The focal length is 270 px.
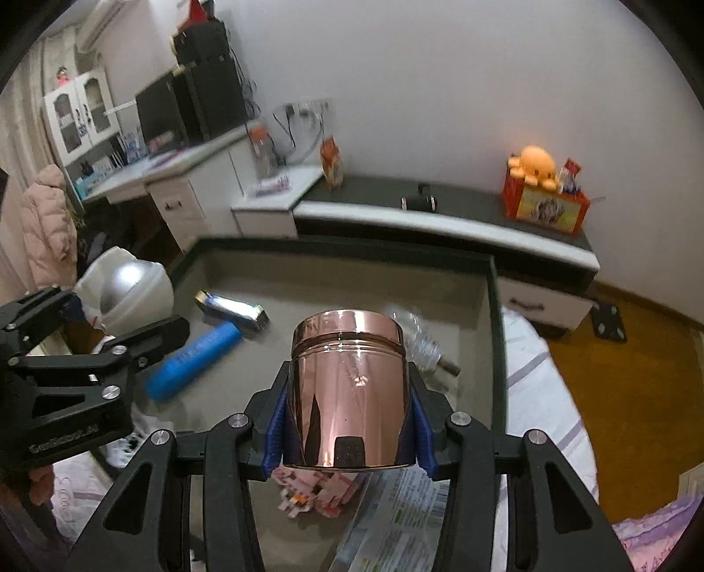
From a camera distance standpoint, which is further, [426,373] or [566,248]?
[566,248]

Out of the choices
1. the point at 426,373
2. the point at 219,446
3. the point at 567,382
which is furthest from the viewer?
the point at 567,382

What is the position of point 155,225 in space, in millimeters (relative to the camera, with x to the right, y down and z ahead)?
(-1721, -681, 1926)

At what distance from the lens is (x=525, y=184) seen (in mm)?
704

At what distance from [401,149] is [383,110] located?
18.4 cm

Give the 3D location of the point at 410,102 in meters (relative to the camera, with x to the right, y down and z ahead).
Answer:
(0.246, -0.765, 0.814)

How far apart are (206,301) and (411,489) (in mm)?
223

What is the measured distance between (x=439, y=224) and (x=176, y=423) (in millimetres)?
858

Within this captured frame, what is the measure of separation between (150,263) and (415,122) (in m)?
1.087

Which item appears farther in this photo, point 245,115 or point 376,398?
point 245,115

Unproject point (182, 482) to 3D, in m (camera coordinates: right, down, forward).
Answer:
(-0.048, 0.053, 0.056)

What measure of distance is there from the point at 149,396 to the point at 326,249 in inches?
8.20

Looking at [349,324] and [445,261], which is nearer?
[349,324]

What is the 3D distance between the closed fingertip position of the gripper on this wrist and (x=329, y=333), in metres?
0.044

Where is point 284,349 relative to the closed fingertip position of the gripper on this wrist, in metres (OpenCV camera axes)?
(-0.050, 0.001, 0.080)

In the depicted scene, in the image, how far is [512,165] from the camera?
732 millimetres

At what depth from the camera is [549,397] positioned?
6.01 inches

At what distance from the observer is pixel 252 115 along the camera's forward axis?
3.285 feet

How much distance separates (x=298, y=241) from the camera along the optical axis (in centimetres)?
22.0

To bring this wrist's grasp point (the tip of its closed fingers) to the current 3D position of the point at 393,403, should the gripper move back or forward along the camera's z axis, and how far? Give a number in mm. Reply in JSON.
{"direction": "back", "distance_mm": 45}

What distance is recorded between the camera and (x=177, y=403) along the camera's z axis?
181mm

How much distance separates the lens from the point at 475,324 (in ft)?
0.652

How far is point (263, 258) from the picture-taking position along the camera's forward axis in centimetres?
24.1

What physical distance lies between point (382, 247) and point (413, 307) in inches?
2.22

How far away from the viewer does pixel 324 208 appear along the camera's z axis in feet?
3.145

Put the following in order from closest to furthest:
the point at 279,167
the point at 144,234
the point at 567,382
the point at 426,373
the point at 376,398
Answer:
the point at 376,398 < the point at 426,373 < the point at 567,382 < the point at 279,167 < the point at 144,234

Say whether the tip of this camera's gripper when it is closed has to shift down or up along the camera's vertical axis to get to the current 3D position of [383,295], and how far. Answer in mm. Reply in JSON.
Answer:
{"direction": "up", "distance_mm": 41}
